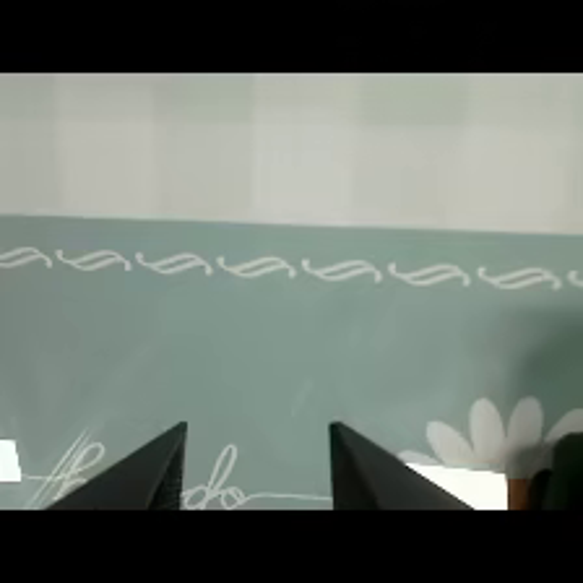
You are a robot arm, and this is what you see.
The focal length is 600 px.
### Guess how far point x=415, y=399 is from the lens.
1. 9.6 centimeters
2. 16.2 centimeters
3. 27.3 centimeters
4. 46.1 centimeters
3

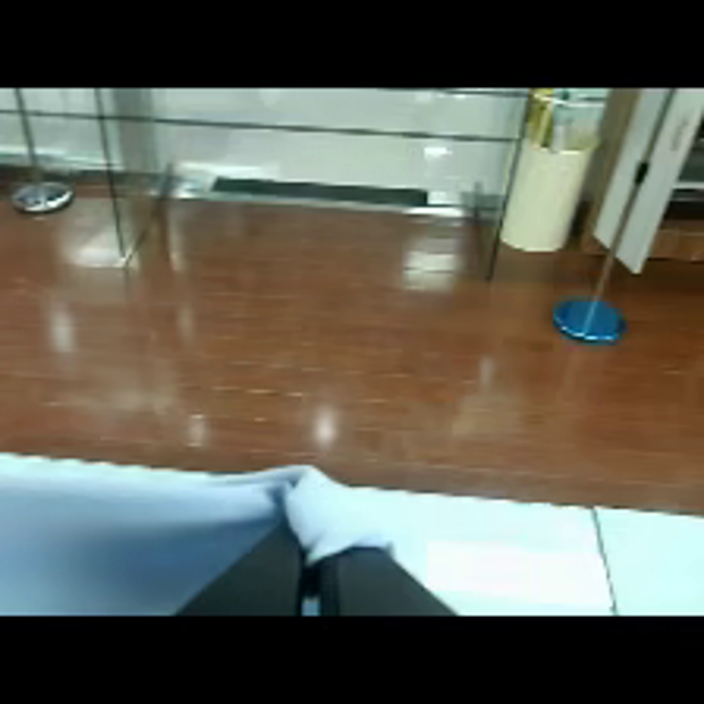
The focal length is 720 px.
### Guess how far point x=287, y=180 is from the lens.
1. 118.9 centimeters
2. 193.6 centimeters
2

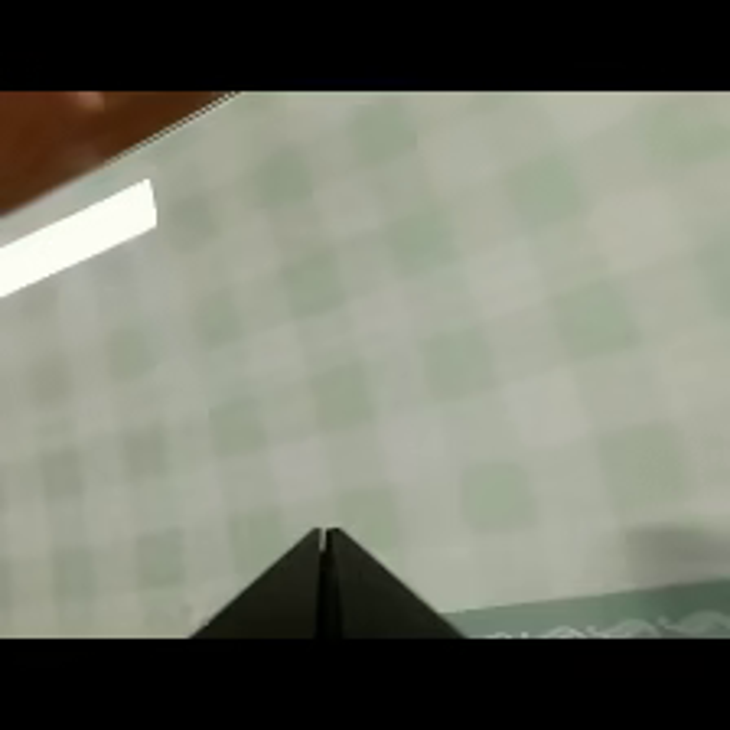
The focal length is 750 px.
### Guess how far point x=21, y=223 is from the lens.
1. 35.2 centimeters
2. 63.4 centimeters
2

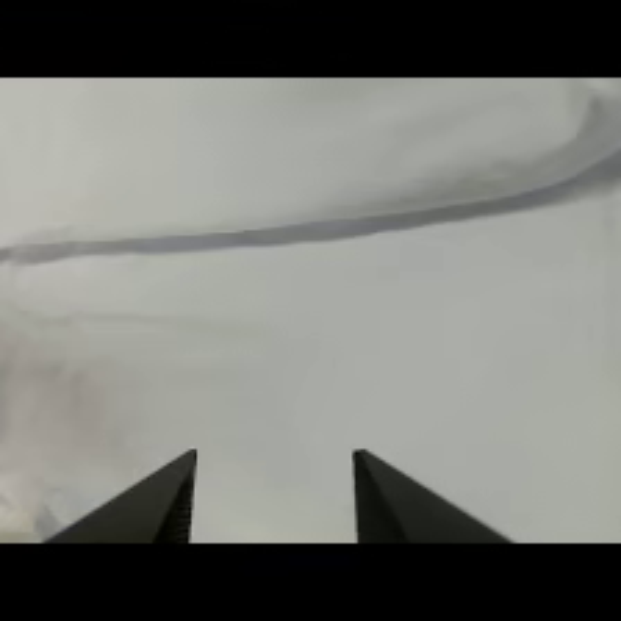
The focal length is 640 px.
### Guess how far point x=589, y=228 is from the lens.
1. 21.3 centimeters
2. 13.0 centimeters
1

